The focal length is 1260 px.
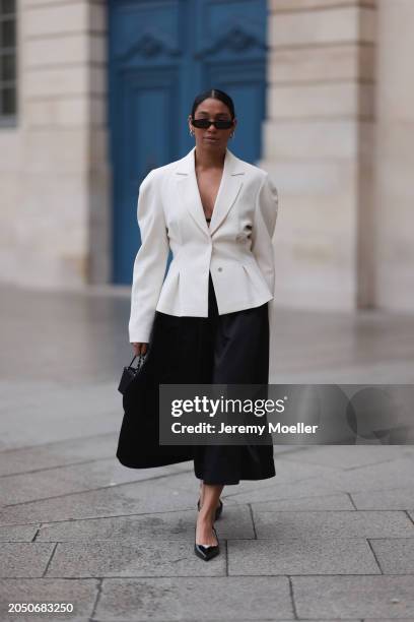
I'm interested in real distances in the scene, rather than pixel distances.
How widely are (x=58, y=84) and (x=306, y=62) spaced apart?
151 inches

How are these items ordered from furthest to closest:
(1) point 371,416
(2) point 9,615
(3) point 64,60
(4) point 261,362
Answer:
(3) point 64,60 → (1) point 371,416 → (4) point 261,362 → (2) point 9,615

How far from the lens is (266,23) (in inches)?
535

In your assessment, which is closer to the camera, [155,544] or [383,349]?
[155,544]

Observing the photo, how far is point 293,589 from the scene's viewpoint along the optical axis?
175 inches

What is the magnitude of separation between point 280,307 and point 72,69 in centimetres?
429

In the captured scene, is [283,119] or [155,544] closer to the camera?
[155,544]

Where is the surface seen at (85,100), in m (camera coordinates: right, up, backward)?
(-1.46, 2.53, -15.15)

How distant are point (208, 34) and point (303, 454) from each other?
8.45 m

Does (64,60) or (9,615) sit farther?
(64,60)

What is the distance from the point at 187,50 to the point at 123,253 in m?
2.58

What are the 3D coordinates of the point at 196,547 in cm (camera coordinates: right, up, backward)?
(-4, -91, -487)

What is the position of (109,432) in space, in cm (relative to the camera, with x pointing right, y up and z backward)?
(-55, -68, -712)

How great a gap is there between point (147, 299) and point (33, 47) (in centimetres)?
1116

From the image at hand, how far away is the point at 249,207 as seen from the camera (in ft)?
16.5

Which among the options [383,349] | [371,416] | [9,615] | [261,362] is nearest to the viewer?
[9,615]

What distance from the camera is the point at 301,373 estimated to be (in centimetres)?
897

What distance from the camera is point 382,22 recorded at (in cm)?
1263

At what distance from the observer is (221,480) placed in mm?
4918

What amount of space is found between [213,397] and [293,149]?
8.34 meters

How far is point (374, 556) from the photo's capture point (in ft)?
15.9

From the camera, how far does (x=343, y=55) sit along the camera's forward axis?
12.6 meters

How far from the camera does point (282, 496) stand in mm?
5777
